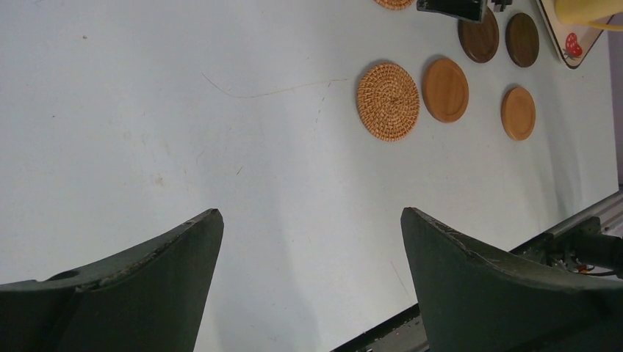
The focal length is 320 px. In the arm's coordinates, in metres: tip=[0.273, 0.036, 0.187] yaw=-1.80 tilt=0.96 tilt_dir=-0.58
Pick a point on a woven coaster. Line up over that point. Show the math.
Woven coaster: at (388, 95)
Spot straight below the gripper: (230, 196)
Offset right in the picture ≈ 0.195 m
Offset up in the picture ≈ 0.120 m
Picture right, in the arm's axes = (cos(yaw), sin(yaw)) = (cos(-1.80), sin(-1.80)) = (-0.227, -0.974)
Picture up, in the arm's axes = (-sin(yaw), cos(yaw)) = (0.974, -0.227)
Move = offset right × picture right + offset up × picture up = 0.195 × (-0.227, -0.974) + 0.120 × (0.974, -0.227) = (0.073, -0.217) m
Goal = tip + move = (0.273, 0.036) + (0.073, -0.217) = (0.346, -0.181) m
Length of the move = √(0.073² + (-0.217)²) = 0.229 m
Lined up to begin with (within 0.02 m)? 0.229 ≥ 0.02, so no
